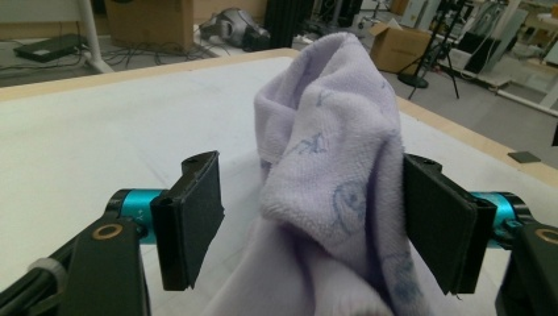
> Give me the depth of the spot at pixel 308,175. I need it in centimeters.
about 9.4 centimeters
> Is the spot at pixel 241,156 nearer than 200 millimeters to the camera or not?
no
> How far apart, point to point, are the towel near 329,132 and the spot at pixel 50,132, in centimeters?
about 25.6 centimeters
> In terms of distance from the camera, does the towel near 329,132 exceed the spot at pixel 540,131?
no
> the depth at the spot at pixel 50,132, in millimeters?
about 243 millimeters
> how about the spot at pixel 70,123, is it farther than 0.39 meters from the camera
no
